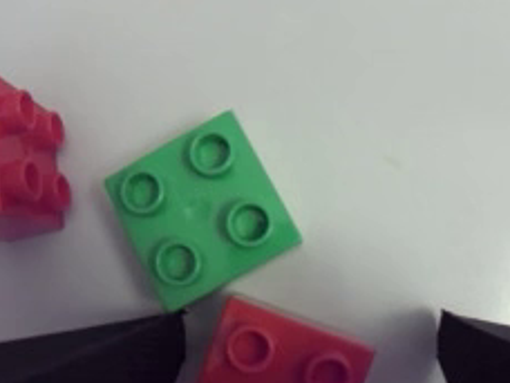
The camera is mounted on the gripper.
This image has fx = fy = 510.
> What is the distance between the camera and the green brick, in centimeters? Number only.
10.0
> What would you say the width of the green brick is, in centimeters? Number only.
3.1
